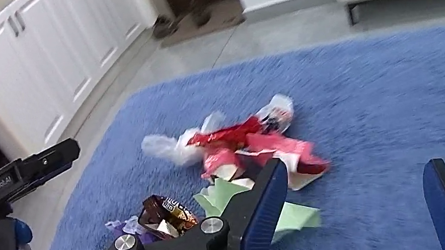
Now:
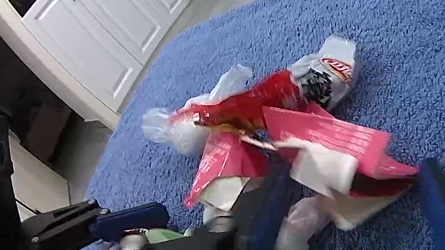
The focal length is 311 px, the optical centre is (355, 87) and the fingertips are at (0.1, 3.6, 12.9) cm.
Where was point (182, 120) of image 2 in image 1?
[184, 142]
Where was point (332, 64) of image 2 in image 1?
[279, 111]
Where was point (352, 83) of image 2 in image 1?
[290, 122]
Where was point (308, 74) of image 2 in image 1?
[267, 118]
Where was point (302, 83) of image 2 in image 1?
[264, 123]
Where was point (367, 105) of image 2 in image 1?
[295, 134]
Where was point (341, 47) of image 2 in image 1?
[283, 101]
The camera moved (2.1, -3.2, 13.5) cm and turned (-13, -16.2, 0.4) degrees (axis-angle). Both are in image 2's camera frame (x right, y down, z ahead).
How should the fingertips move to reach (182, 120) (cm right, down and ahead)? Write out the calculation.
Same point in image 1: (184, 142)
Lens distortion: too large to triangulate
Depth ≈ 16.9 cm
Right of the camera ≈ -10.6 cm
Down from the camera ≈ 2.0 cm
Offset = (right, down, depth) - fingertips = (-10.6, 2.0, 16.9) - (0.1, 3.6, 12.9) = (-10.7, -1.6, 4.0) cm
Would closing now pinch that exact spot? no
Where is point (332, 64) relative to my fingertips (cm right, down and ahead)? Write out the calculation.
Same point in image 1: (279, 111)
Lens distortion: too large to triangulate
Depth ≈ 15.4 cm
Right of the camera = (x - centre x) * depth / focal length = (332 - 355) * 15.4 / 311 = -1.1 cm
Down from the camera = (y - centre y) * depth / focal length = (64 - 87) * 15.4 / 311 = -1.1 cm
Offset = (right, down, depth) - fingertips = (-1.1, -1.1, 15.4) - (0.1, 3.6, 12.9) = (-1.2, -4.7, 2.5) cm
Would closing now pinch that exact spot? no
